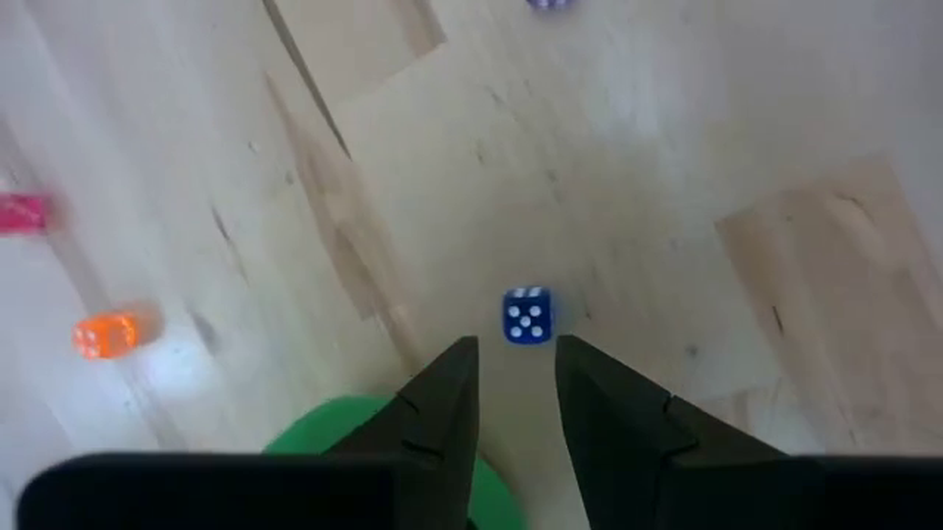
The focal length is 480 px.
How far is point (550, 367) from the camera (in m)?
0.148
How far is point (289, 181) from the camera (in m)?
0.159
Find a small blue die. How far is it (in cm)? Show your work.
Position in the image: (528, 302)
Opposite edges: (528, 287), (528, 343)
Span in pixels = 343 − 287 = 56 px
Physical span ≈ 1.7 cm
Depth = focal length × physical span ÷ span in pixels = 480 × 1.7 ÷ 56 = 14.6 cm
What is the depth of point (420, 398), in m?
0.073
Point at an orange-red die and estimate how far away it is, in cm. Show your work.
Position in the image: (106, 333)
Opposite edges: (103, 314), (109, 356)
Span in pixels = √((109 − 103)² + (356 − 314)²) = 42 px
Physical span ≈ 1.6 cm
Depth = focal length × physical span ÷ span in pixels = 480 × 1.6 ÷ 42 = 18.3 cm
